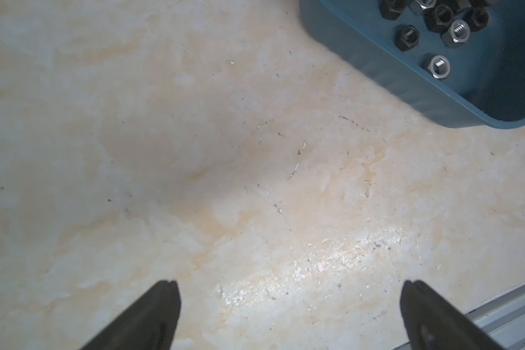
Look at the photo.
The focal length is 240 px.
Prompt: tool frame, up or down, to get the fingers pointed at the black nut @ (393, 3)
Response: up

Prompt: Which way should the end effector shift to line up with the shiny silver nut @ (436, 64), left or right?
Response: right

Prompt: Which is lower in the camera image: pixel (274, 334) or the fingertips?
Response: pixel (274, 334)

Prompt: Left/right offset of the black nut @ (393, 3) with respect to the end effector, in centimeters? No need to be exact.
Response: right by 12 centimeters

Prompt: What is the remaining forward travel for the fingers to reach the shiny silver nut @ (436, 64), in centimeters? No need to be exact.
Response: 21 centimeters

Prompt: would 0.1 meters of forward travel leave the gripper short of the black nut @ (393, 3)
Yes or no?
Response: yes

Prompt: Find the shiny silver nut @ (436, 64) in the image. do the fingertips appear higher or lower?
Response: lower

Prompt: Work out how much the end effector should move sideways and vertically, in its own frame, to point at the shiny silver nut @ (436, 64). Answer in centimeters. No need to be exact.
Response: right by 17 centimeters; up by 5 centimeters

